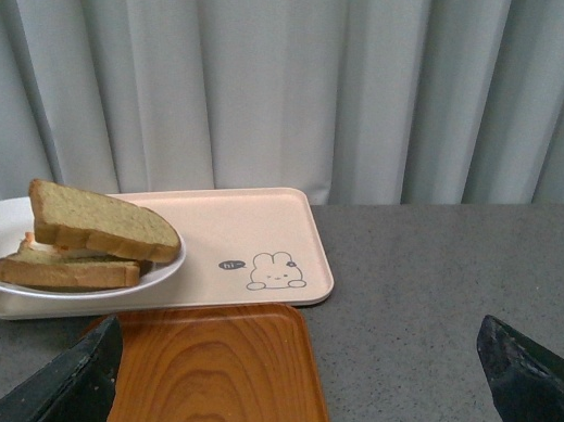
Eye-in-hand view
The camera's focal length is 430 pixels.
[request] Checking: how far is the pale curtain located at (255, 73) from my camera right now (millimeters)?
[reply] 585 mm
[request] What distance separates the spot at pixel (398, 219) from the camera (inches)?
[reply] 25.1 in
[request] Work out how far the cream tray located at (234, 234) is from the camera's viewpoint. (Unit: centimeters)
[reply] 58.6 cm
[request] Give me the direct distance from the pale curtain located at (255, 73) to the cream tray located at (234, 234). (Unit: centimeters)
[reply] 21.9 cm
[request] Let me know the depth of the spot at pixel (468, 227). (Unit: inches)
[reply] 24.4 in
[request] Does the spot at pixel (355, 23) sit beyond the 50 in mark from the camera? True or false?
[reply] False
